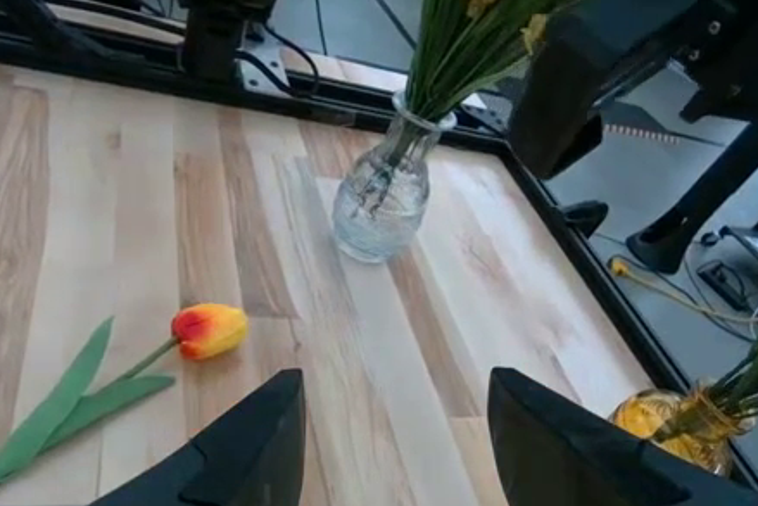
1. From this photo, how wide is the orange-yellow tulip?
Approximately 3.2 cm.
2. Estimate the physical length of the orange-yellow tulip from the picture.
It measures roughly 4.5 cm.
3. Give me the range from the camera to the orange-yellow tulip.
I'd estimate 34.6 cm.
